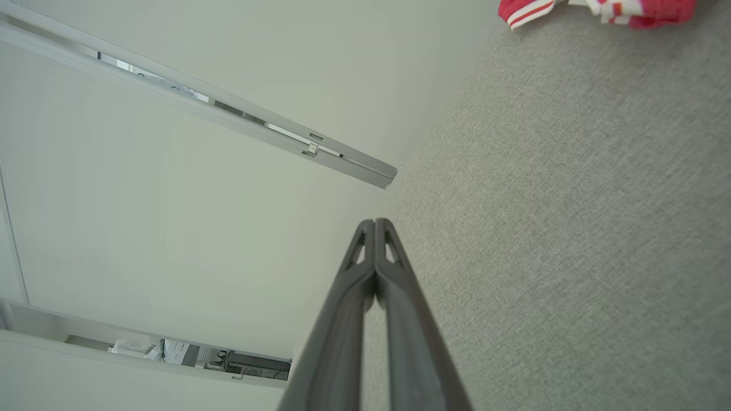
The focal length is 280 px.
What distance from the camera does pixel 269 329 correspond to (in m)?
1.158

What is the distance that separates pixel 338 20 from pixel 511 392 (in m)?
0.697

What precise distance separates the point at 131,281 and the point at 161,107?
66.8 cm

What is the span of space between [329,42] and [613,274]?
26.41 inches

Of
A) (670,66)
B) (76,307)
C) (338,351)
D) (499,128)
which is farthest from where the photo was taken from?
(76,307)

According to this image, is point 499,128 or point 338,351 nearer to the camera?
point 338,351

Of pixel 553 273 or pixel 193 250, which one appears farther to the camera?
pixel 193 250

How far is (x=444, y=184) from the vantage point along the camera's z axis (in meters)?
0.292

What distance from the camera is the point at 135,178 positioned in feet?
2.545

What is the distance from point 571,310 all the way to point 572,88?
145 millimetres

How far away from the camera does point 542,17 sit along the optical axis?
24.3cm

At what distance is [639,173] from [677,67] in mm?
58

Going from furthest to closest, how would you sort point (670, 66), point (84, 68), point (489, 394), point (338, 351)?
point (84, 68), point (489, 394), point (670, 66), point (338, 351)

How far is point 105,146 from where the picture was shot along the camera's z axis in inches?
28.44

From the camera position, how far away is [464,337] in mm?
201

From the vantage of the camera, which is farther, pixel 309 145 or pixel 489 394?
pixel 309 145

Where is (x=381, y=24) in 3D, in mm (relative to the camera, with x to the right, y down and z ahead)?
(37, -398, 621)

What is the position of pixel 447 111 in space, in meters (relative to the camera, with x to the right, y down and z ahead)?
(0.106, -0.119, 0.362)

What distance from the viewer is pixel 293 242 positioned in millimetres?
931

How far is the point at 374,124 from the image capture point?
2.433 ft

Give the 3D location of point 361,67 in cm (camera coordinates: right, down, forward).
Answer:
(-0.9, -32.4, 66.4)

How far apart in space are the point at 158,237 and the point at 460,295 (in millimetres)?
989

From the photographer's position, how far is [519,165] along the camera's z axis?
0.207 meters
